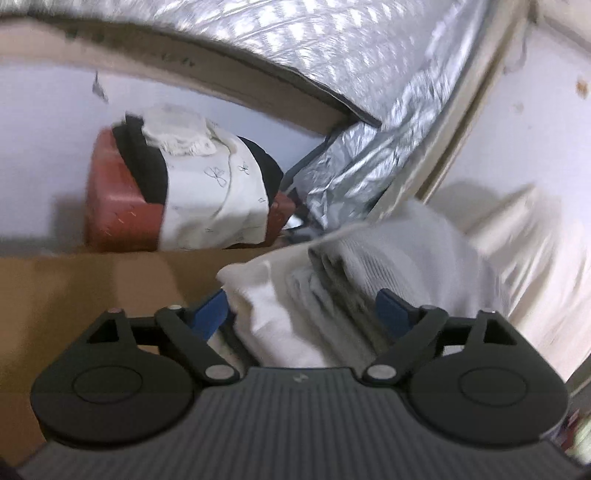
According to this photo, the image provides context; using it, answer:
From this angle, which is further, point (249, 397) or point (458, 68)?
point (458, 68)

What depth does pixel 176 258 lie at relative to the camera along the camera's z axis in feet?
1.367

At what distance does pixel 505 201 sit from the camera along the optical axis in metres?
0.905

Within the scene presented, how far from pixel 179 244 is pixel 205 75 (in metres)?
0.430

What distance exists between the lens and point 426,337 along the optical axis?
2.98 inches

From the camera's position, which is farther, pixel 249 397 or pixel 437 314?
pixel 437 314

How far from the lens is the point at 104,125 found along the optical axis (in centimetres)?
49.1

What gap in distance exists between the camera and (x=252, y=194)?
0.509 m

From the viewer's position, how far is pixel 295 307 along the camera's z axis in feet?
0.726

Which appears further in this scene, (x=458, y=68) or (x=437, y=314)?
(x=458, y=68)

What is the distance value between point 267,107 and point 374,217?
2.277ft

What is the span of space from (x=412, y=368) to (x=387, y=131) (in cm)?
109.9

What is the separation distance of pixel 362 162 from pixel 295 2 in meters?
0.674

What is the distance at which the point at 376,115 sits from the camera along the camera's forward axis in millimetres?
694

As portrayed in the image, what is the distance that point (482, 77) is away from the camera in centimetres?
92.2

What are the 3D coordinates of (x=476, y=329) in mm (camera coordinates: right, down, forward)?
(59, 31, 72)

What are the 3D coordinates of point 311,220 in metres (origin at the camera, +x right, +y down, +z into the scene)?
(0.042, -0.054, 0.903)

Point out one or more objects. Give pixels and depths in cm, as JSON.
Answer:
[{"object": "quilted silver sheet", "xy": [369, 55], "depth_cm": 58.6}]
